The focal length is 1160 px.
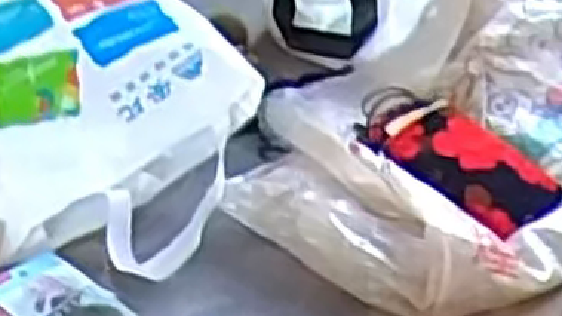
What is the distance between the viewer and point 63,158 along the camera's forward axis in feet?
3.79

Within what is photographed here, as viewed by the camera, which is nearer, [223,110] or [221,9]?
[223,110]

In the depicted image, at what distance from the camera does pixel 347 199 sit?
104.6 centimetres

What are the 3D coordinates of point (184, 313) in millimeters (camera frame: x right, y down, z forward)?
(-85, 137, 1025)

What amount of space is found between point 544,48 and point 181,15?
380 millimetres

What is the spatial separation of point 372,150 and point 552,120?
0.18 meters

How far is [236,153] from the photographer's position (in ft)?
4.14

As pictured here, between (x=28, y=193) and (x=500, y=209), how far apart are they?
1.485ft

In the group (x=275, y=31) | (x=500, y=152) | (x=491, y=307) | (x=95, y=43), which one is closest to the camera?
(x=491, y=307)

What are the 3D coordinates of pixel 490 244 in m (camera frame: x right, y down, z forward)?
(0.174, 0.072, 0.958)

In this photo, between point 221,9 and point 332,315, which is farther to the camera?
point 221,9

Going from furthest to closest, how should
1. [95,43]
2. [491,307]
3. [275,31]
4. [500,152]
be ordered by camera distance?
[275,31]
[95,43]
[500,152]
[491,307]

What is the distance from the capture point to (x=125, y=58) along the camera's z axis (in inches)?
46.81

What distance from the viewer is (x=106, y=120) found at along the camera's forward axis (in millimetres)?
1166

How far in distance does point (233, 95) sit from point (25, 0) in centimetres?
30.8

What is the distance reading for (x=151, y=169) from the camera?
1151mm

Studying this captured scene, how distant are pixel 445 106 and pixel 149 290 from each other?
1.135 ft

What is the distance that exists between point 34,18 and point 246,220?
35.7cm

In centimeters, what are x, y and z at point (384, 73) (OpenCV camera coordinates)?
(12.0, -9.7, 132.9)

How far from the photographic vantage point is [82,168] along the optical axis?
114.9 centimetres

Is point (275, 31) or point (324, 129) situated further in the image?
point (275, 31)

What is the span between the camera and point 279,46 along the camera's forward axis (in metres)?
1.44

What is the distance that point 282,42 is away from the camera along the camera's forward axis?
1432 millimetres
